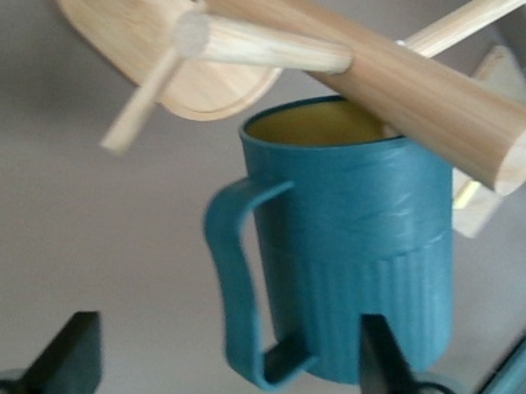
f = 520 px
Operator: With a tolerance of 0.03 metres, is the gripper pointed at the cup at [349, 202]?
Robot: No
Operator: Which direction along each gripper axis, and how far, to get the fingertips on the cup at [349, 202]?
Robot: Right 0.038 metres, then up 0.040 metres, then forward 0.007 metres
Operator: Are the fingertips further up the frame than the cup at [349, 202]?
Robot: No
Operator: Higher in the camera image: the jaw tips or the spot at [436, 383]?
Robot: The jaw tips
